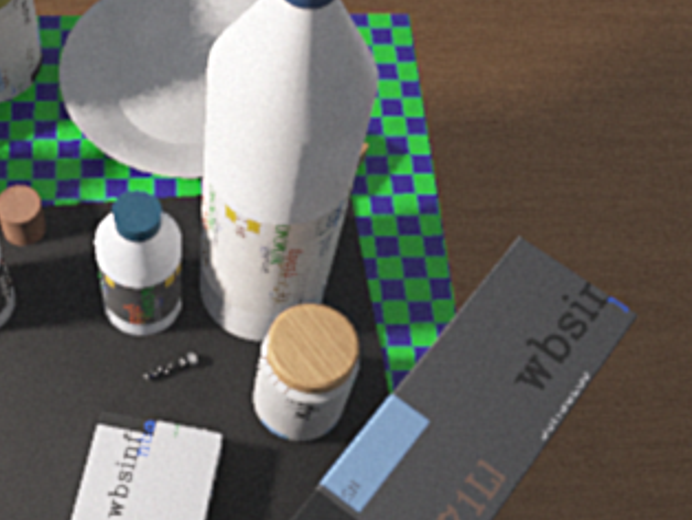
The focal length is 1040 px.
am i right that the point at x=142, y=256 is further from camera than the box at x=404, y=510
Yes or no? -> yes
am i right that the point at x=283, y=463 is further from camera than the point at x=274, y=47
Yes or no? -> yes
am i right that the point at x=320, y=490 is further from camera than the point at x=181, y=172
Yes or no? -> no
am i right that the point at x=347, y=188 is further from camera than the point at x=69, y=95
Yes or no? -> no
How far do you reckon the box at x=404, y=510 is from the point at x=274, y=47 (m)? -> 0.237 m
